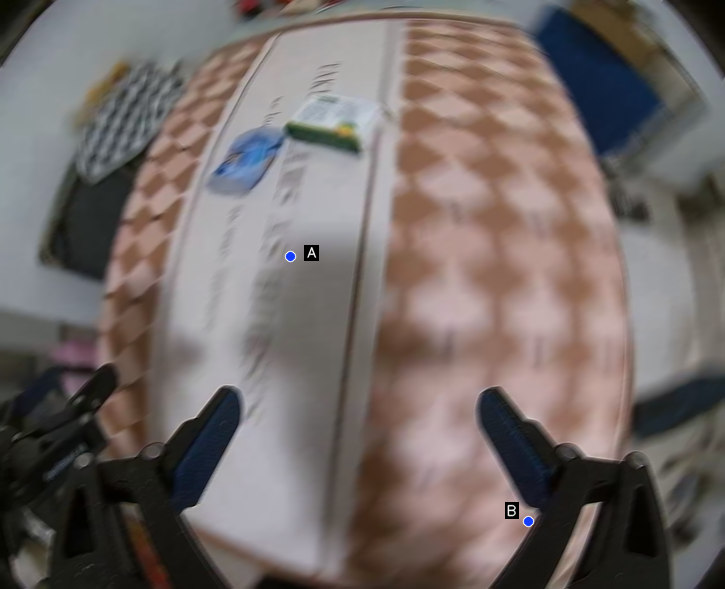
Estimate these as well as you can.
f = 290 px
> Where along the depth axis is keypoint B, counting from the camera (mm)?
About 188 mm.
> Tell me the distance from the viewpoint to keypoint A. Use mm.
About 283 mm.
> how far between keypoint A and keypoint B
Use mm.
About 374 mm.
